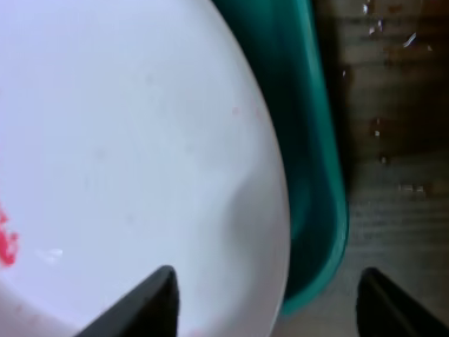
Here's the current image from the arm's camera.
Would you need to slide right to line up with the plate @ column 87, row 166?
Answer:
No
How far must I push the gripper forward so the fingertips line up with the plate @ column 87, row 166 (centimeters)? Tell me briefly.
Answer:
About 5.6 cm along the axis.
I'd like to know the vertical offset, gripper frame, from my fingers' line to the plate @ column 87, row 166. Measure in centimeters. Tell me briefly.
Answer:
Approximately 0.5 cm up.
